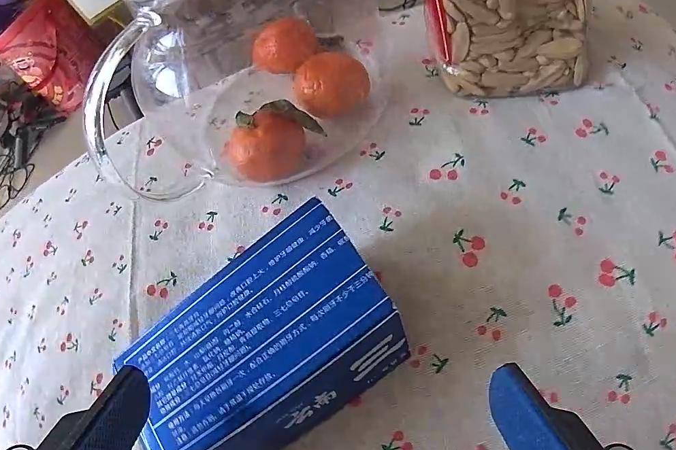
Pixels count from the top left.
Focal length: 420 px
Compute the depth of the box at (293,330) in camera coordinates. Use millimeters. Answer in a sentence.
The camera sees the box at (293,330) at a depth of 139 mm.
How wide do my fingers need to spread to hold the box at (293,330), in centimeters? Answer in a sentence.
The box at (293,330) is approximately 7 cm in width.
